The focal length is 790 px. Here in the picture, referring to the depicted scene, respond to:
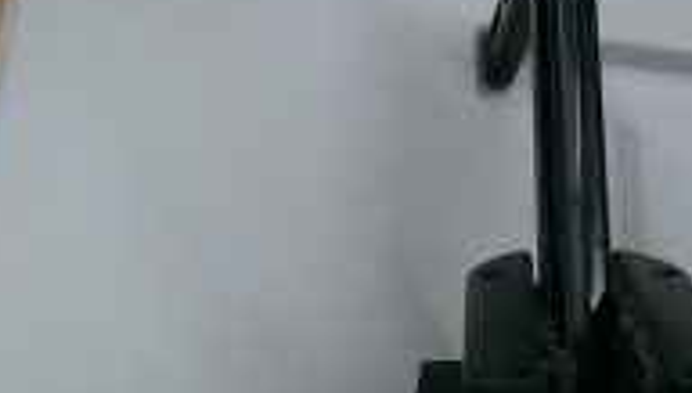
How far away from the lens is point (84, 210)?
138 millimetres

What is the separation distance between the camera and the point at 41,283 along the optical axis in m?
0.134

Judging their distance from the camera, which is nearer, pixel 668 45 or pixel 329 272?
pixel 329 272

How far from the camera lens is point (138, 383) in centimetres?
12.8

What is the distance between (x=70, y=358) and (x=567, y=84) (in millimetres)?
87

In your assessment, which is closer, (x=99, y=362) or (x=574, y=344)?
(x=574, y=344)

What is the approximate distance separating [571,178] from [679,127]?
3.16 inches

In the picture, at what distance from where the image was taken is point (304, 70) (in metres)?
0.150

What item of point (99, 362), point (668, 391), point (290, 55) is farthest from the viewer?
point (290, 55)

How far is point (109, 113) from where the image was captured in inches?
5.69

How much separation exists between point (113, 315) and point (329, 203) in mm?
39

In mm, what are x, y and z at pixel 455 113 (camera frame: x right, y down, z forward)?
(21, -16, 149)

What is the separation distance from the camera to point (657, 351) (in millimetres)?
73

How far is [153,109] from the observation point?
145 millimetres

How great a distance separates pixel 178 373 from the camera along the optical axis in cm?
12.9

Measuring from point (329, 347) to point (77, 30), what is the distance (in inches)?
2.78

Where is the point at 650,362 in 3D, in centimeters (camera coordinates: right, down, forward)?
(3.1, 1.7, 7.5)

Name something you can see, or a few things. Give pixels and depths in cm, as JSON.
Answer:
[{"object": "lid", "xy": [243, 192], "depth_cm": 14.1}, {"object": "thin handle", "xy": [567, 63], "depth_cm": 9.3}]
